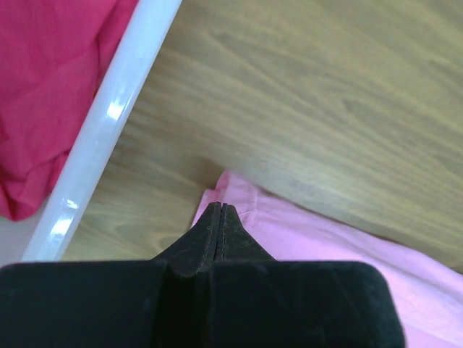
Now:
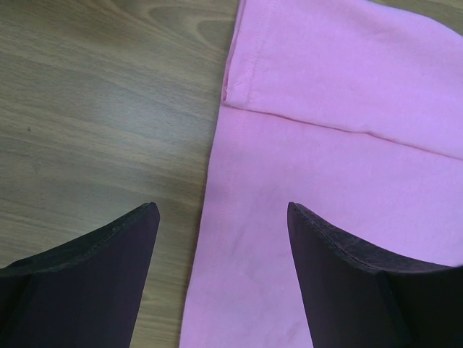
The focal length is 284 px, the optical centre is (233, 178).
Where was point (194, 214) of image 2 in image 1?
out of view
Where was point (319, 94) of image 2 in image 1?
hidden
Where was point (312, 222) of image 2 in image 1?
on the gripper
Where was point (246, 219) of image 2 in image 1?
out of view
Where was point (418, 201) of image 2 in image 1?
out of view
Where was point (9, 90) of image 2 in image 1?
out of view
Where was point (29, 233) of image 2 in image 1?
out of view
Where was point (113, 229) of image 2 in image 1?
on the gripper
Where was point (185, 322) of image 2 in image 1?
out of view
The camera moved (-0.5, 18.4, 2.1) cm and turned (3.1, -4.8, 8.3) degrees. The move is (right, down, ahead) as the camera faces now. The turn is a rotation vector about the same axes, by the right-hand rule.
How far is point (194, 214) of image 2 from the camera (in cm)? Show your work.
Same point in image 1: out of view, so can't triangulate
Estimated depth ≈ 22.2 cm
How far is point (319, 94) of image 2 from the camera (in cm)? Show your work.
Same point in image 1: hidden, so can't triangulate
Estimated depth ≈ 22.4 cm
